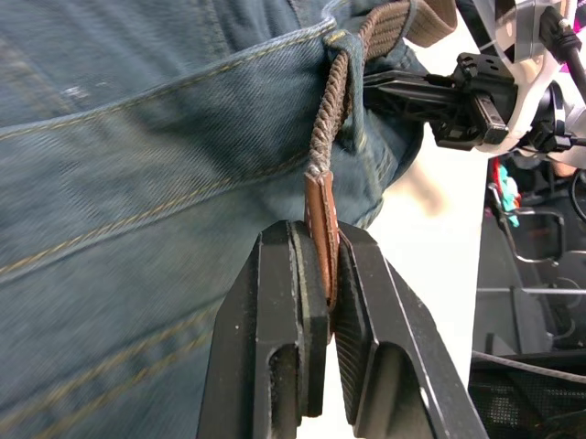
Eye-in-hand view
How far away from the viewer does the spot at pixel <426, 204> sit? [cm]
32.9 cm
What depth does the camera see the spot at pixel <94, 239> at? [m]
0.124 m
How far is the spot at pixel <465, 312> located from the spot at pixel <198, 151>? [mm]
291 mm
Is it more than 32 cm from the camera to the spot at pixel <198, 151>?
No
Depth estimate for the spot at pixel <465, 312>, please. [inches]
12.9 in
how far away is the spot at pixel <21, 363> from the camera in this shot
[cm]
10.7 cm
